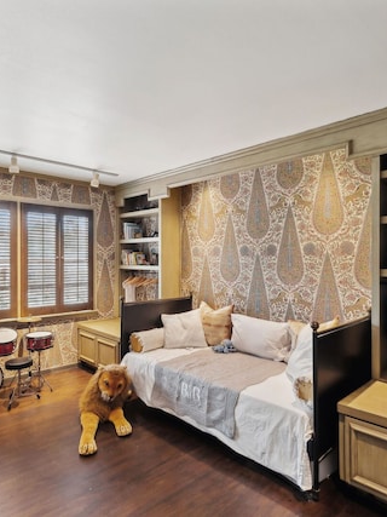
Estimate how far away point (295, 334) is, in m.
3.07
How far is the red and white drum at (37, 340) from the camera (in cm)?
366.6
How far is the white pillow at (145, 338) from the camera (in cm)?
346.3
